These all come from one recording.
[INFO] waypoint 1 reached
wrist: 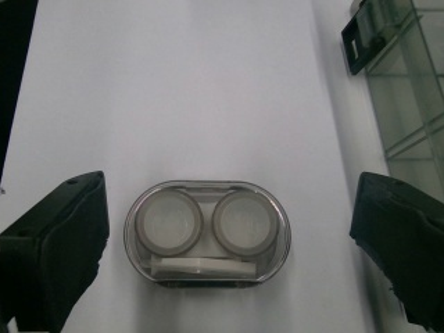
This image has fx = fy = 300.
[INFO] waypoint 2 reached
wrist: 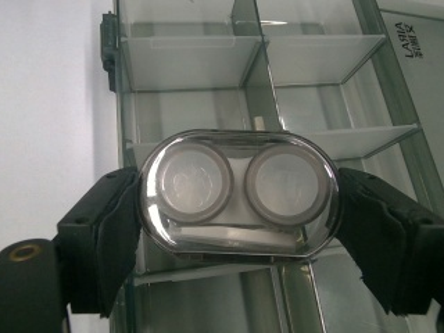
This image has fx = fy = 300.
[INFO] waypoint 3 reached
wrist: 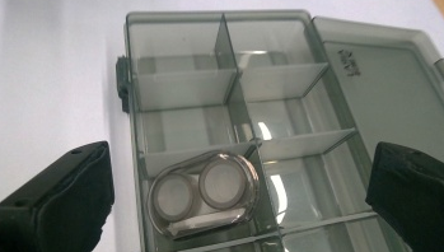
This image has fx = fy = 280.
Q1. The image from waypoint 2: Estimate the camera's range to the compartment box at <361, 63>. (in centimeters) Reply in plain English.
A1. From the look of it, the compartment box at <361, 63> is 16.5 cm from the camera.

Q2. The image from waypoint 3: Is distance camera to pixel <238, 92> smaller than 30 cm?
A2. yes

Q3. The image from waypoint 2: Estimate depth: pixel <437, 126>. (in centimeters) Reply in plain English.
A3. In camera coordinates, pixel <437, 126> has a depth of 18.2 cm.

